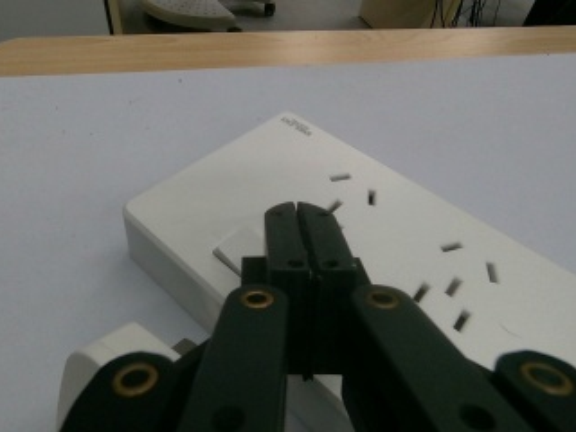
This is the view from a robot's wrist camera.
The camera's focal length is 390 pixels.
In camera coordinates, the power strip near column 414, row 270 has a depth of 5 in.
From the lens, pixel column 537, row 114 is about 10 in away.
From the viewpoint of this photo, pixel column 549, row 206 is 8 in away.
